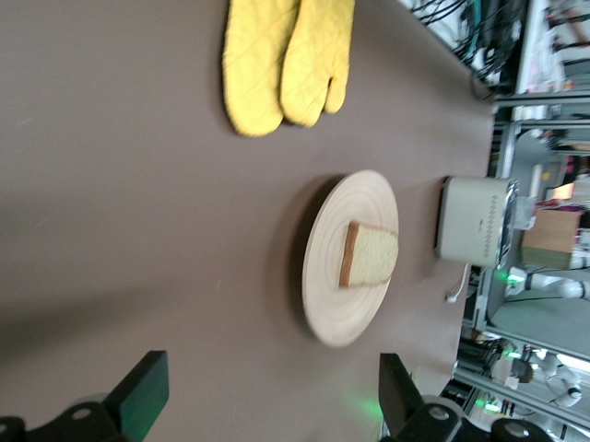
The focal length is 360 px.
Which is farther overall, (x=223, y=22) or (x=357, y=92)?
(x=357, y=92)

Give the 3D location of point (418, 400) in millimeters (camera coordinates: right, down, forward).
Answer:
(39, 57, 116)

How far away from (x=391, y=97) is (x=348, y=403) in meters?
0.646

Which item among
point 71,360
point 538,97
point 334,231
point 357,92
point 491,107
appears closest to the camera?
point 71,360

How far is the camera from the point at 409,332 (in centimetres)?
101.6

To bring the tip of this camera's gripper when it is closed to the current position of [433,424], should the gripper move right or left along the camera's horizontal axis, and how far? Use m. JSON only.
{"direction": "right", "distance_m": 0.048}

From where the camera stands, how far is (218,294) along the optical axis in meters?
0.428

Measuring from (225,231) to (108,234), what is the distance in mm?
135

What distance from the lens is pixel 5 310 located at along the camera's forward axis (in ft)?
0.864

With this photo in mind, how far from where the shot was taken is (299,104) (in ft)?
1.451

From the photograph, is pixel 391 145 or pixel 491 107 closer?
pixel 391 145

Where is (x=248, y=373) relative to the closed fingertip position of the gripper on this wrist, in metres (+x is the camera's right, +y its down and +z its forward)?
(-0.058, 0.143, 0.327)

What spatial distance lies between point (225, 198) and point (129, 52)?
0.172 meters

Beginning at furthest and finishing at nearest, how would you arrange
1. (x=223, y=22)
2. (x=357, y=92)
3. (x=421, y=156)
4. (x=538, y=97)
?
(x=538, y=97) > (x=421, y=156) > (x=357, y=92) > (x=223, y=22)

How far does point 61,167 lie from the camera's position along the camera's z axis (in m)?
0.278

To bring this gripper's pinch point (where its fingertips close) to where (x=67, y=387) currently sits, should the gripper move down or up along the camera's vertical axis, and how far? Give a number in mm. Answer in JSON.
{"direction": "down", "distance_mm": 78}

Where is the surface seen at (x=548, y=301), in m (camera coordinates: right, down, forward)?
(1.722, 0.526, 2.427)

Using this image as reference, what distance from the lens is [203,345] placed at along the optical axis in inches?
16.54

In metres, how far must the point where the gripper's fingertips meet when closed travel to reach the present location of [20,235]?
0.226

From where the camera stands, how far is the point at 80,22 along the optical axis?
0.898 ft

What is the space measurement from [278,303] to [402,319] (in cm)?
54.4

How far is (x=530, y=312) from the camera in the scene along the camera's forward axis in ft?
7.815

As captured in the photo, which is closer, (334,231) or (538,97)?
(334,231)

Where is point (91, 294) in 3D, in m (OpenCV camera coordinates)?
(-0.181, 0.061, 0.311)

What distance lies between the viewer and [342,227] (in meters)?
0.561

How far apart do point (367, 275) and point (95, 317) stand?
1.348ft

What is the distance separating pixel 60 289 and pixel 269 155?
0.273 m
